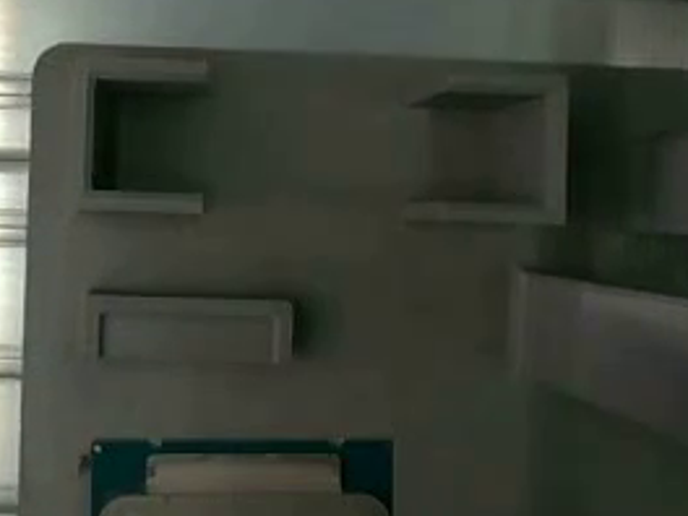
Comparing the spot at [37, 274] and the spot at [629, 301], the more distant object is the spot at [37, 274].
Going straight from the spot at [337, 457] to the spot at [629, 301] covers 11.4 centimeters.
The depth of the spot at [217, 233] is 29.5 centimeters.
Of the spot at [397, 415] and the spot at [170, 201], the one sitting further away is the spot at [397, 415].
The depth at the spot at [337, 457] is 15.7 centimeters.
Measured in 3D, the distance from the spot at [212, 246] to the spot at [217, 233] is 0.4 centimeters.
The range from the camera to the spot at [212, 246] is 29.5 centimeters.
